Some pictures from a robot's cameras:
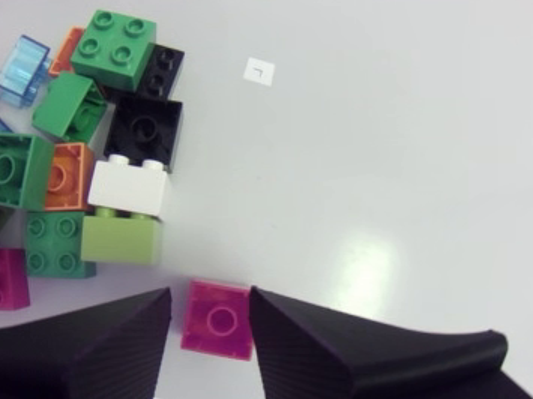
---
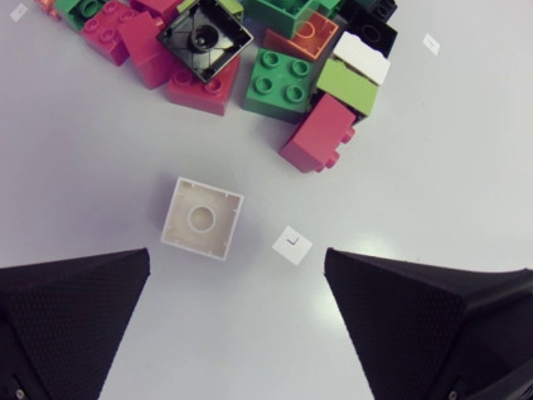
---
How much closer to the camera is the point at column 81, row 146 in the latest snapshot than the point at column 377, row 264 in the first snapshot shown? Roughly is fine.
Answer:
4 centimetres
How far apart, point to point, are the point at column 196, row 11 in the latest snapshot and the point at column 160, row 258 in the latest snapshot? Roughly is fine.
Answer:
About 12 centimetres
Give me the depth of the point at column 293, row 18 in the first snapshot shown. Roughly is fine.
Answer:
About 20 centimetres
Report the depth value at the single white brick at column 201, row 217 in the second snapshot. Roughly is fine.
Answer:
About 13 centimetres
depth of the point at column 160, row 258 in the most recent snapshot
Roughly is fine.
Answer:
About 15 centimetres
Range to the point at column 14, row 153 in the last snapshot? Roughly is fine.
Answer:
About 13 centimetres
